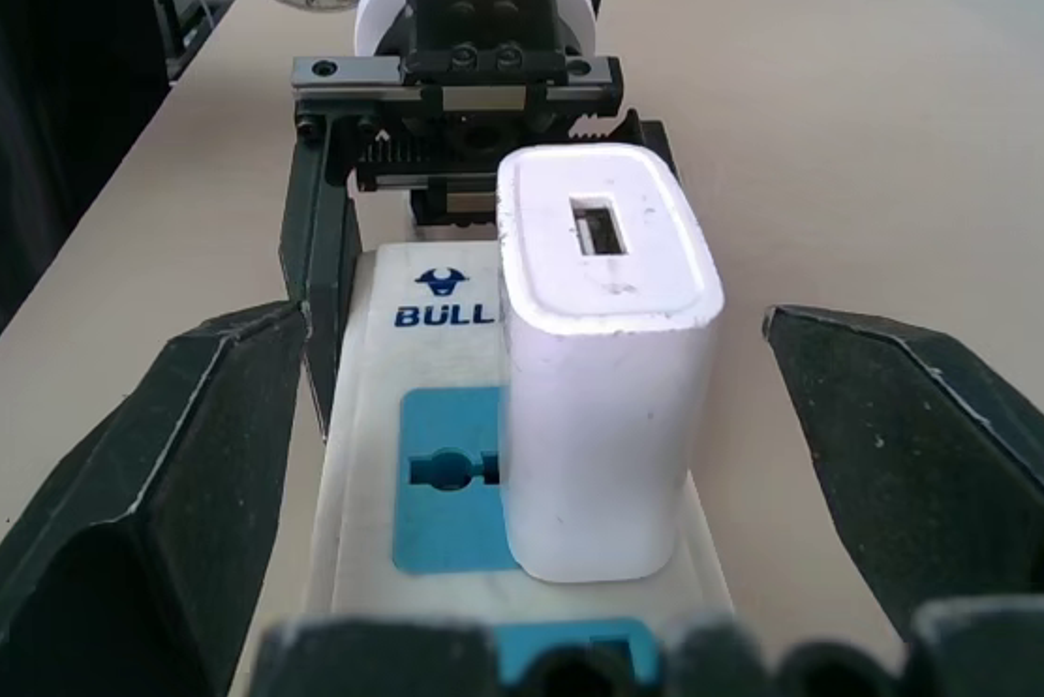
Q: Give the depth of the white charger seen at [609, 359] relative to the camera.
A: 7.9 centimeters
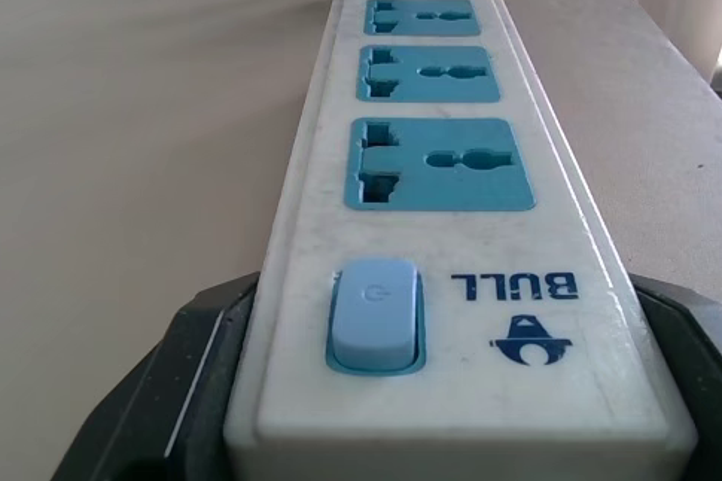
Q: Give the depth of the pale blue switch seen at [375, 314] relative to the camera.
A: 7.5 centimeters
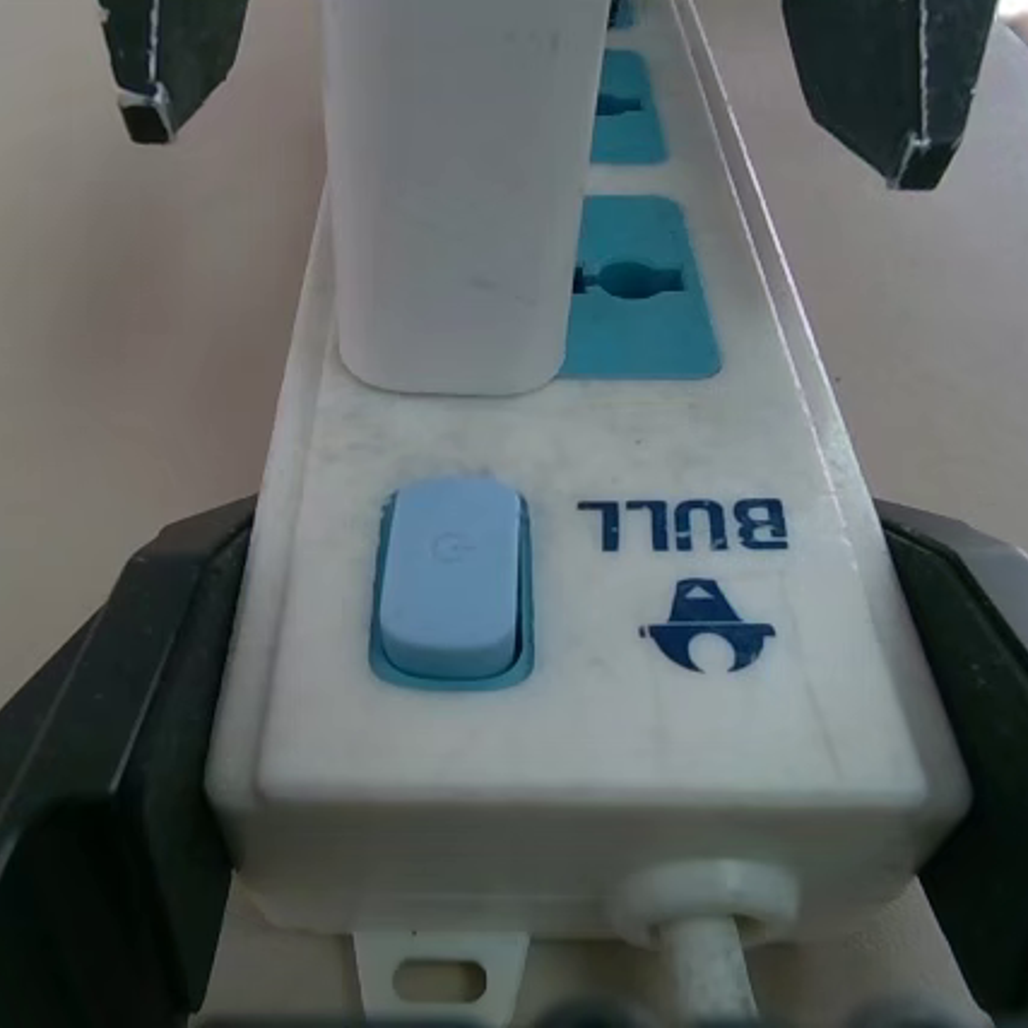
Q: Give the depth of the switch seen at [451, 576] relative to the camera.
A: 7.9 centimeters
